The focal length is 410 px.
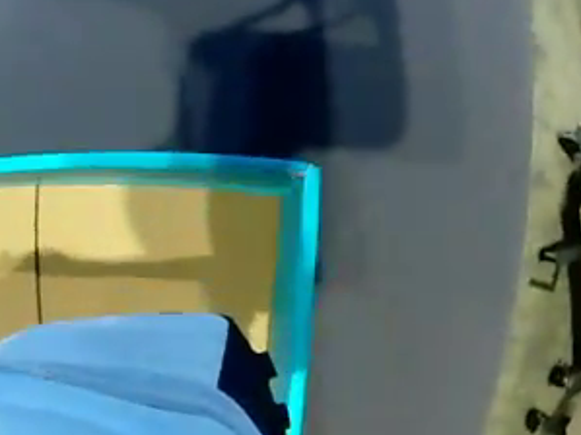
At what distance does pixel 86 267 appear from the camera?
31.7cm

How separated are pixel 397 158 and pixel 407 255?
0.278ft

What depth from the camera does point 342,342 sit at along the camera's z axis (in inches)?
13.64

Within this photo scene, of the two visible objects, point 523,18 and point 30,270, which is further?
point 523,18

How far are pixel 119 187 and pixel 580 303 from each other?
1.562m

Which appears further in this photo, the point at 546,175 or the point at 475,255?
the point at 546,175

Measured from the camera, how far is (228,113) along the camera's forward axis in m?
0.330

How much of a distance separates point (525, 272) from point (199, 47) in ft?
4.158

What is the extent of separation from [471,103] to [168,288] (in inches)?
12.49

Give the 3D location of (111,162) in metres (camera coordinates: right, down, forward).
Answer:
(-0.087, -0.030, 0.188)

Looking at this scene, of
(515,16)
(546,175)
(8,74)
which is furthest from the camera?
(546,175)

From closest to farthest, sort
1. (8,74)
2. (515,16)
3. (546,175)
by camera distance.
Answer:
(8,74) → (515,16) → (546,175)

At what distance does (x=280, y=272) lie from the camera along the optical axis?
298 millimetres

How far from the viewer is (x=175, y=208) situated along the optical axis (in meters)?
0.324

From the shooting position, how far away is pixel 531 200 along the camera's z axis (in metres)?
1.199

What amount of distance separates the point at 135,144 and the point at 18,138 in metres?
0.118

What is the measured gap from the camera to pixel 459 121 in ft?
1.147

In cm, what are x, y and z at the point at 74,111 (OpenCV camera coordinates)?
(-18.4, -10.1, 31.7)

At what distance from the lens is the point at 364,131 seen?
341 mm

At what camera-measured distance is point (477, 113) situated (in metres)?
0.351

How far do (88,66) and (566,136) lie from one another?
1411 mm

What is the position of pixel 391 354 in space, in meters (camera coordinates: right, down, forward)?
(0.093, 0.122, 0.351)
